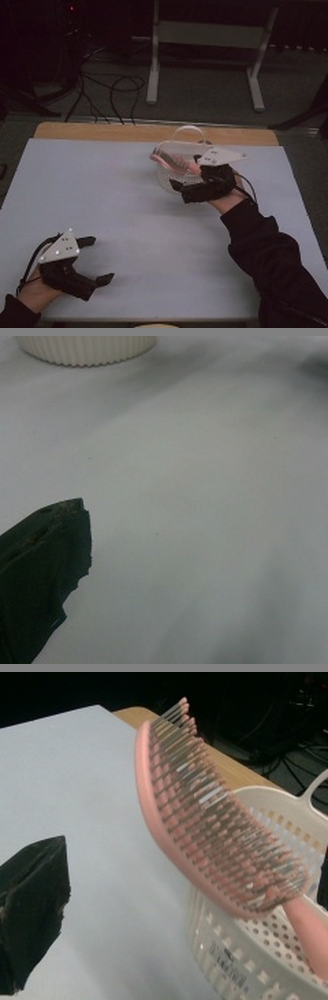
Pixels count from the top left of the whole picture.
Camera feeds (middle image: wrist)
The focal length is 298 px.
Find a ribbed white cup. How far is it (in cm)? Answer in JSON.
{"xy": [88, 349], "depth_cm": 27.3}
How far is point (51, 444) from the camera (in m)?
0.210
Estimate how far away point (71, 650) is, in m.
0.127
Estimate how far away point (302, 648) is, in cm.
14.0
